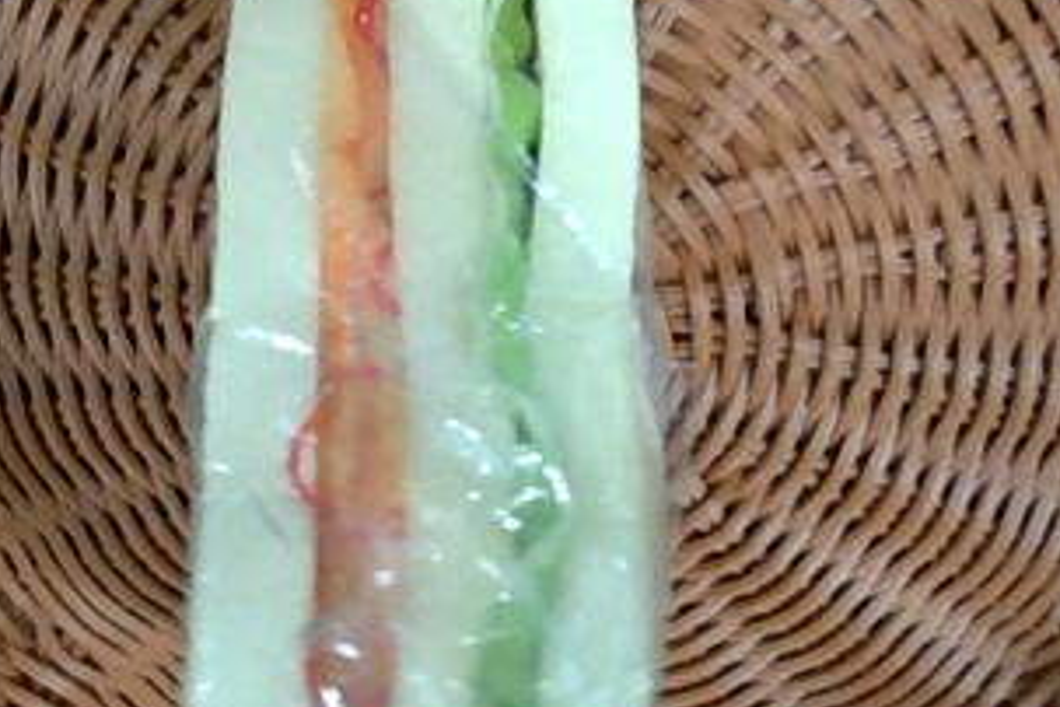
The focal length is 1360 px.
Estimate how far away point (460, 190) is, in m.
0.154
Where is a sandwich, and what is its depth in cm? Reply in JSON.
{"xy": [425, 565], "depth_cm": 13.7}
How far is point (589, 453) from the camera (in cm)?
14.6
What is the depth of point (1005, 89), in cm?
19.4
